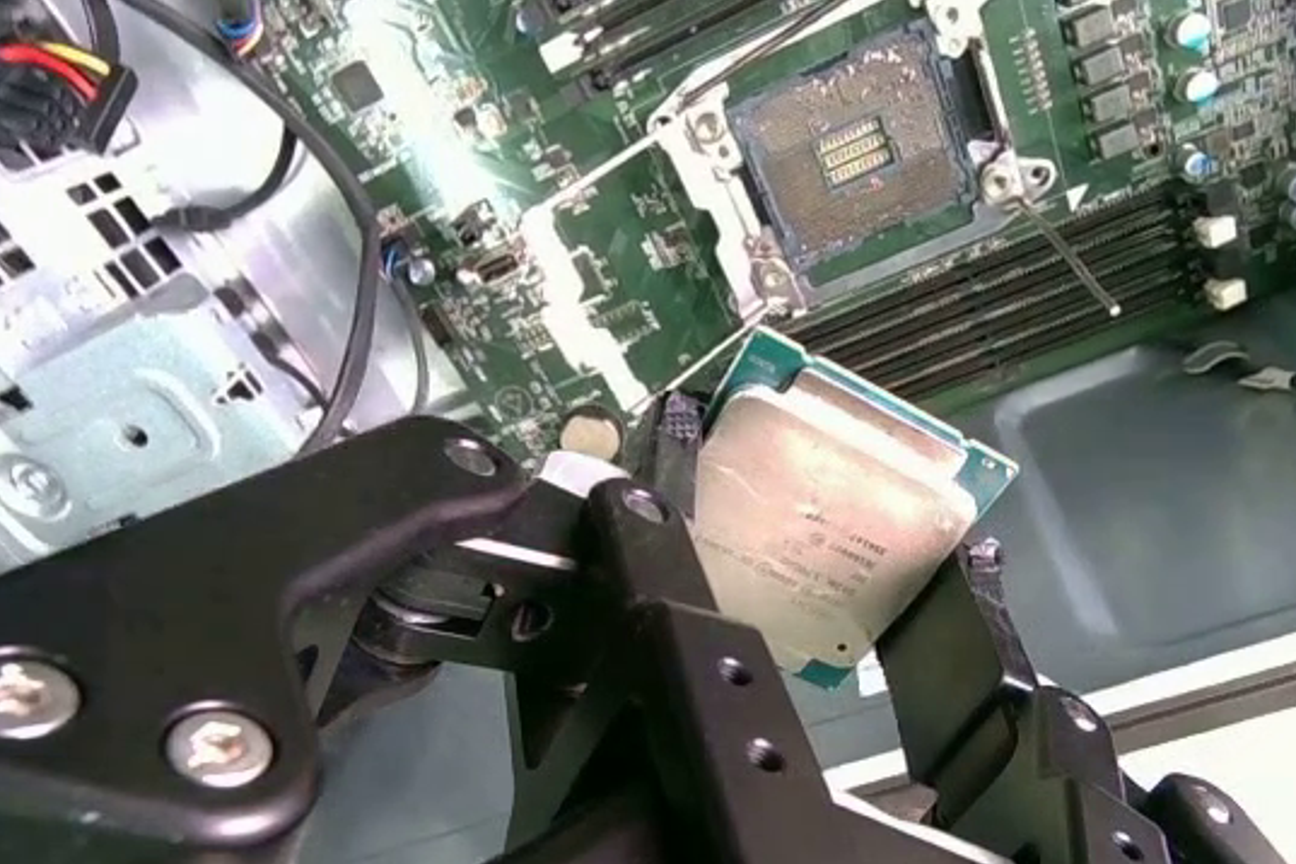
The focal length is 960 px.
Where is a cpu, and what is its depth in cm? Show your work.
Location: (829, 505)
Endpoints: (701, 446), (925, 581)
Size in pixels = √((925 − 701)² + (581 − 446)²) = 262 px
Actual size ≈ 4.2 cm
Depth = focal length × actual size / size in pixels = 960 × 4.2 / 262 = 15.4 cm
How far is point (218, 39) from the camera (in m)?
0.252
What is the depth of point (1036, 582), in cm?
24.2
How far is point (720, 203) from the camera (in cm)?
27.6
